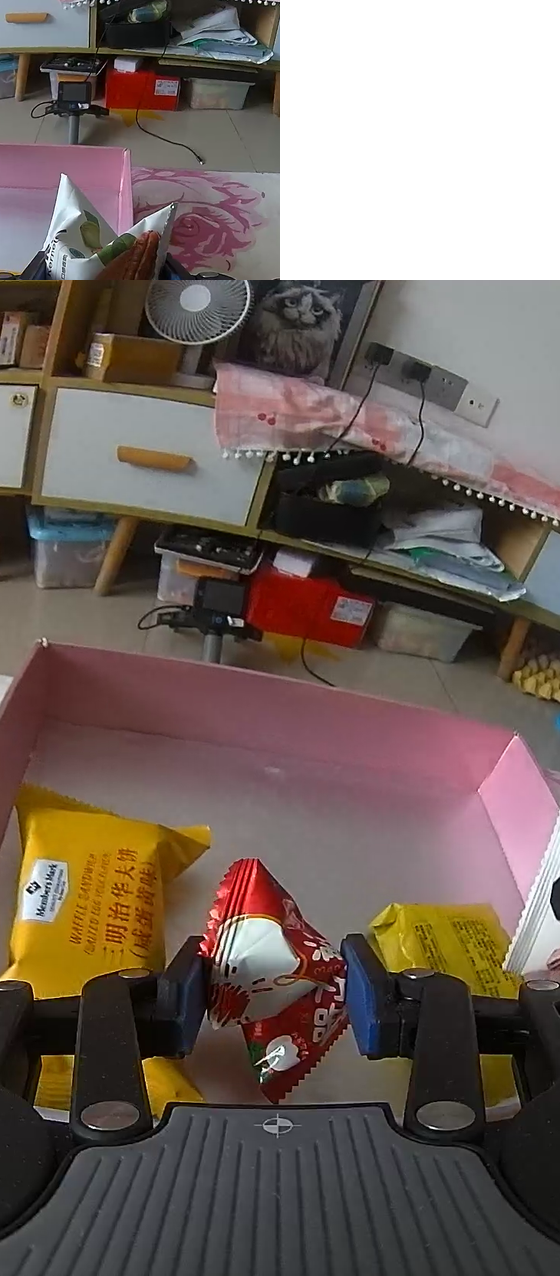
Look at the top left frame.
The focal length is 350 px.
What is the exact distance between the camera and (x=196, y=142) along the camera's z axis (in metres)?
0.974

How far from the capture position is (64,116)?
100.3 cm

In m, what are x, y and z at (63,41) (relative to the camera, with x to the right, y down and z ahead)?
(-0.216, -0.287, 0.958)

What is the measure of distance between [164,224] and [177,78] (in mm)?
968

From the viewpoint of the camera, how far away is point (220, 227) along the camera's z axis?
267 millimetres

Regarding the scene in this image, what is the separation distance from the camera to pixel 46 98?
1095 mm

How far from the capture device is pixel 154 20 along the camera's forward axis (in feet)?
3.010

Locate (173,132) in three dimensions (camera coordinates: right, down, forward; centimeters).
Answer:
(9.7, -2.2, 99.8)

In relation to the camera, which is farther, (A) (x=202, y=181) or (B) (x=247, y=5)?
(B) (x=247, y=5)

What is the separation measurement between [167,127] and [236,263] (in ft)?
2.599

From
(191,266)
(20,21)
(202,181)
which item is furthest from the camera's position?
(20,21)

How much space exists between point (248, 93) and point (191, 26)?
0.384 meters

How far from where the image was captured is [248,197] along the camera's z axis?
302 millimetres

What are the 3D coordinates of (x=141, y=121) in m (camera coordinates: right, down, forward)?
(0.003, -0.055, 1.030)

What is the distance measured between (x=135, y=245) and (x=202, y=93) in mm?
1029

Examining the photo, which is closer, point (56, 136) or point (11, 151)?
point (11, 151)

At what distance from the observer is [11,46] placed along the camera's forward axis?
95.0 cm

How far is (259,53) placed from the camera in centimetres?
98.1

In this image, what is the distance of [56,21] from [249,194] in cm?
79.9

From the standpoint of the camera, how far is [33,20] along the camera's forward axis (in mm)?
902

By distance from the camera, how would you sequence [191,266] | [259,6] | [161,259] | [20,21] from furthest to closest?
[259,6], [20,21], [191,266], [161,259]

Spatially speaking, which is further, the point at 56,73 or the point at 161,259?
the point at 56,73

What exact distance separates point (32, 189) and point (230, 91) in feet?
3.101
